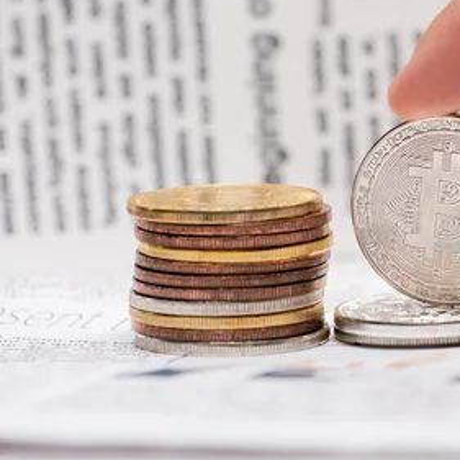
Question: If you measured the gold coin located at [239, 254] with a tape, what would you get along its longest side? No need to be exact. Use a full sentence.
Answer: The longest side of the gold coin located at [239, 254] is approximately 4 cm.

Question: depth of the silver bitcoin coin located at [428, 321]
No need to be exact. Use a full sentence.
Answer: From the viewpoint of this photo, the silver bitcoin coin located at [428, 321] is 46 cm away.

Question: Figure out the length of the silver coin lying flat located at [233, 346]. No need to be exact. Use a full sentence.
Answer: At its longest, the silver coin lying flat located at [233, 346] measures roughly 4 cm.

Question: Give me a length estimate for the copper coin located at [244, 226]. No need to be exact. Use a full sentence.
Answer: End to end, the copper coin located at [244, 226] spans about 4 cm.

